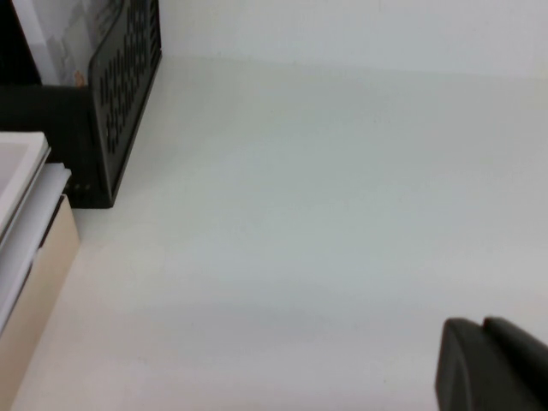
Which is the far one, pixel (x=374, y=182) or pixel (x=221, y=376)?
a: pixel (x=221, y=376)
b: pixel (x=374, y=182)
b
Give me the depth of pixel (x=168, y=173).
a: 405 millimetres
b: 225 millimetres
a
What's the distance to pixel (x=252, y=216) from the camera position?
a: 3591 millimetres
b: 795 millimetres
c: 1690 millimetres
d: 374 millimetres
d
